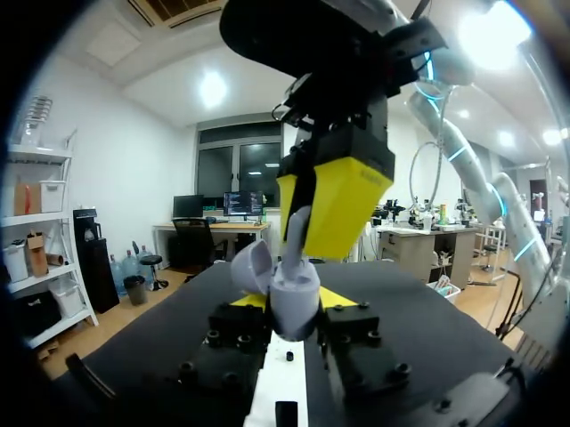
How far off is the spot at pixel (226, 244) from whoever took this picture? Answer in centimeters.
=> Around 207 centimetres
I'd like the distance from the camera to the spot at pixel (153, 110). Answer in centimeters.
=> Around 188 centimetres
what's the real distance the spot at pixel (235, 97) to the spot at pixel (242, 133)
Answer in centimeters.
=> Around 83 centimetres
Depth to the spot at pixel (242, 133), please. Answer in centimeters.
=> Around 296 centimetres
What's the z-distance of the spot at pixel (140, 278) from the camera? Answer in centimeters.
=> Around 137 centimetres
